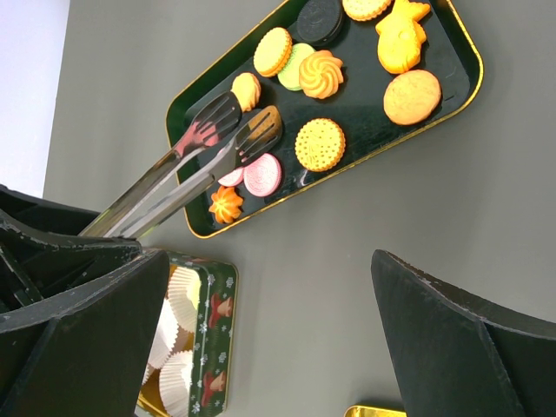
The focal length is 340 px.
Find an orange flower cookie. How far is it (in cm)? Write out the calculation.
Position in the image: (321, 77)
Edges: (321, 50), (321, 98)
Size in the image = 98 - 50 = 48 px
Real size ≈ 4.1 cm
Distance from the camera = focal length × real size / size in the image = 340 × 4.1 / 48 = 29.0 cm
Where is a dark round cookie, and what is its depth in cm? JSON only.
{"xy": [321, 16], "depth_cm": 31.0}
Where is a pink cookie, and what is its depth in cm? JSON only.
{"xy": [263, 174], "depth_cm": 34.5}
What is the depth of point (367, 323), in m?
0.287
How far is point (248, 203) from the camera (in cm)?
36.4
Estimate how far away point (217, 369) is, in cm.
35.8
